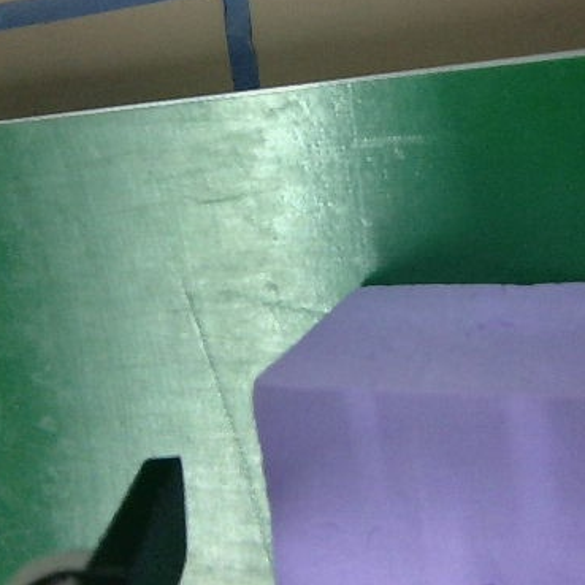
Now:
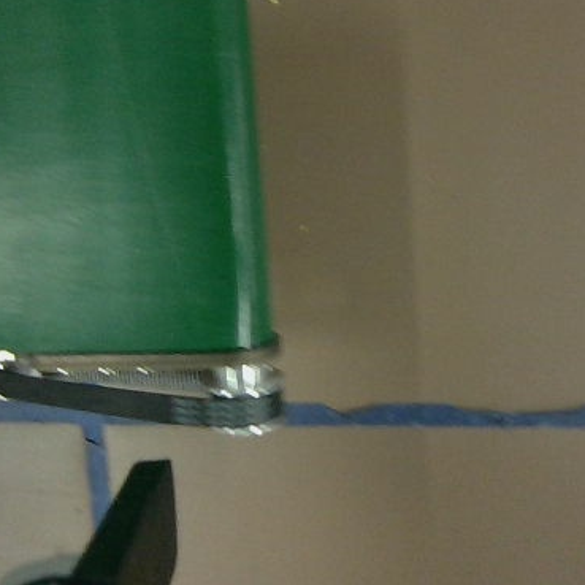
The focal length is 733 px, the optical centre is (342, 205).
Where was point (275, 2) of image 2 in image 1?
out of view
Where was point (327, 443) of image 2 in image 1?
out of view
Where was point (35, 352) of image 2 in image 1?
out of view
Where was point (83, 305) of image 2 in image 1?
out of view
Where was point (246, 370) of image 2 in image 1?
out of view
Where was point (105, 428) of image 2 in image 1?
out of view
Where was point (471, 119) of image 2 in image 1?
out of view
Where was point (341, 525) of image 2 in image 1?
out of view
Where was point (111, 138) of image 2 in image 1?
out of view
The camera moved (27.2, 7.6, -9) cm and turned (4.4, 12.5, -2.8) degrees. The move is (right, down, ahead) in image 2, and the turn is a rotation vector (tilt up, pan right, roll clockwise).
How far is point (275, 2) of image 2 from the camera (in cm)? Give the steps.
Match in image 1: out of view, so can't triangulate
Estimated depth ≈ 29.3 cm
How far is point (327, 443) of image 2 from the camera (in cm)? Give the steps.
Match in image 1: out of view, so can't triangulate
Estimated depth ≈ 31.1 cm
